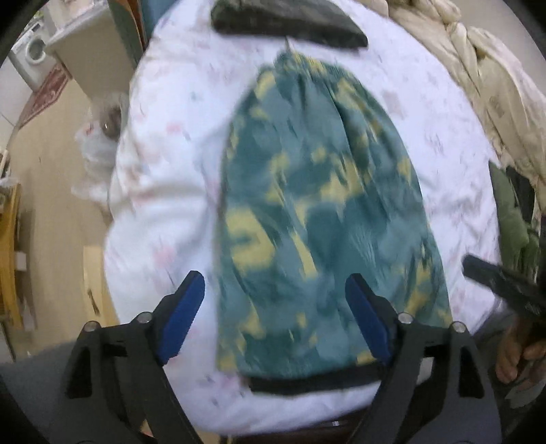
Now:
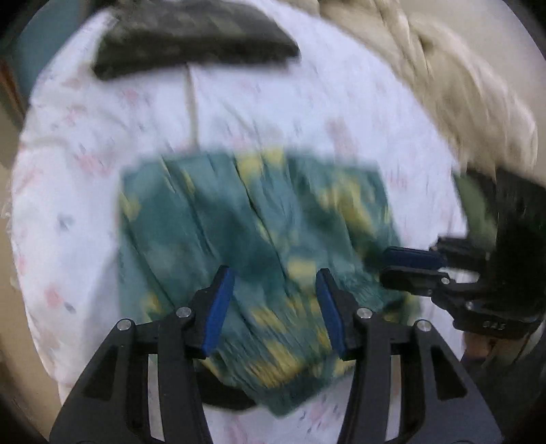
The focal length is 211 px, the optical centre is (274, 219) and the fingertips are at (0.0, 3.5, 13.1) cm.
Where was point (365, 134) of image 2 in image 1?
[412, 105]
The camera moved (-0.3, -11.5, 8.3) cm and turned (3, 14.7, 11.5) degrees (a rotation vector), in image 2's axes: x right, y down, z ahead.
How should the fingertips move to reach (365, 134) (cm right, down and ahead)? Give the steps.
In image 1: (412, 105)
Lens distortion: too large to triangulate
Depth by eye ≈ 28.5 cm
Right of the camera ≈ 14.1 cm
Down from the camera ≈ -13.1 cm
From the fingertips = (right, down, depth) - fingertips = (14.1, -13.1, 28.5) - (0.0, 3.5, 13.1) = (14.1, -16.6, 15.4) cm
Between the fingers? no
